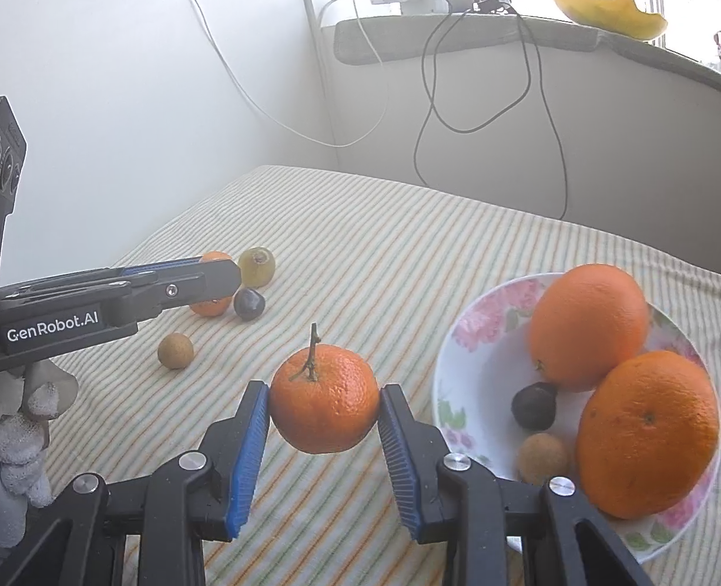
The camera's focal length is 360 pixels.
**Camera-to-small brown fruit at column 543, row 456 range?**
Looks like 135mm.

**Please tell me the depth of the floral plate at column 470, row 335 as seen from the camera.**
Roughly 192mm.

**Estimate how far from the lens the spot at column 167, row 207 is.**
419mm or so.

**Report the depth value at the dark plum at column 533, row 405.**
Estimated at 160mm.

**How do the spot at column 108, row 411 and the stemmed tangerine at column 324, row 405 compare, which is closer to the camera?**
the stemmed tangerine at column 324, row 405

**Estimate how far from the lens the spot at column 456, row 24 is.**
Its depth is about 394mm.

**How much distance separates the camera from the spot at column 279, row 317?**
Around 262mm.

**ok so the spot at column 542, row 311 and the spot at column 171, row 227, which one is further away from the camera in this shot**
the spot at column 171, row 227

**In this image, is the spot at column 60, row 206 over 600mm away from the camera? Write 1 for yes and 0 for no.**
0

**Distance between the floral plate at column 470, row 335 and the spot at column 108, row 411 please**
Approximately 249mm.

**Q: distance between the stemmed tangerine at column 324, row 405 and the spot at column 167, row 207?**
Just about 426mm.

